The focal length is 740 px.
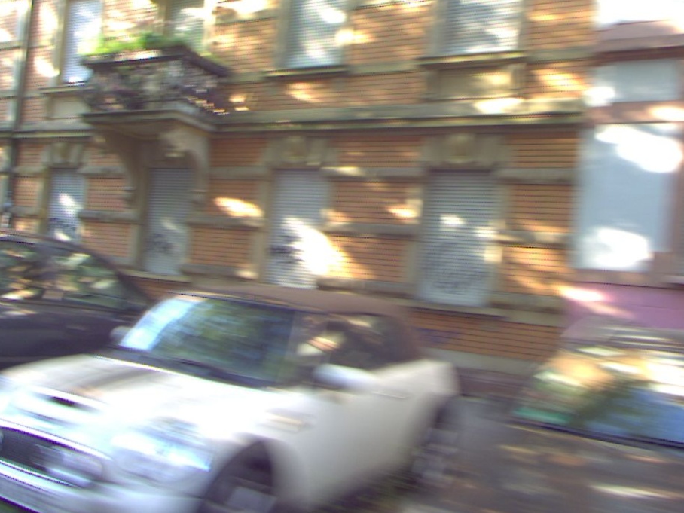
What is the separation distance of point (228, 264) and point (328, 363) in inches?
332

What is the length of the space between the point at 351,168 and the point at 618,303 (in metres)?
4.43

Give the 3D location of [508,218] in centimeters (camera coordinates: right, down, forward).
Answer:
(228, -49, 1032)

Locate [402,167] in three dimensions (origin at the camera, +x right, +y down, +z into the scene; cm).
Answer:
(89, -127, 1119)

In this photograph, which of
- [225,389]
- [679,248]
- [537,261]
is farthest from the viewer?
[537,261]

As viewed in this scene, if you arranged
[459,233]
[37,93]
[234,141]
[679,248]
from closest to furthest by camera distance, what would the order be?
[679,248], [459,233], [234,141], [37,93]

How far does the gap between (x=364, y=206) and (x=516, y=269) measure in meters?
2.55

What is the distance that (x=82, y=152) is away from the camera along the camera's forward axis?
579 inches

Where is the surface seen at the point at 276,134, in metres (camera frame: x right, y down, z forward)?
(-1.08, -1.92, 12.35)

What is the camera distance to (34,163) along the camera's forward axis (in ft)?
50.7

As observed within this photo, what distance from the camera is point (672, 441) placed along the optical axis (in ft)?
10.7

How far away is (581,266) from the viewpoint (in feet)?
32.1

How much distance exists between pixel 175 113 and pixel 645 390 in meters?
9.50

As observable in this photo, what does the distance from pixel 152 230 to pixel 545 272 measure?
7.37 meters

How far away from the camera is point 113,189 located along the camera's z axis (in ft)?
46.6

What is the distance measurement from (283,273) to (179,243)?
236 cm

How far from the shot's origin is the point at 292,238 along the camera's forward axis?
484 inches

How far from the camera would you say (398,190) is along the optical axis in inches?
440

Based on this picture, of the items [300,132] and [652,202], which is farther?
[300,132]

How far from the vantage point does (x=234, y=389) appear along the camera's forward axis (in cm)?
389

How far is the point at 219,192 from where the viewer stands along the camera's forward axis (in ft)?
42.4

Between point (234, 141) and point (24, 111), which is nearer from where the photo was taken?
point (234, 141)

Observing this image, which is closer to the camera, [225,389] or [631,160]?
[225,389]
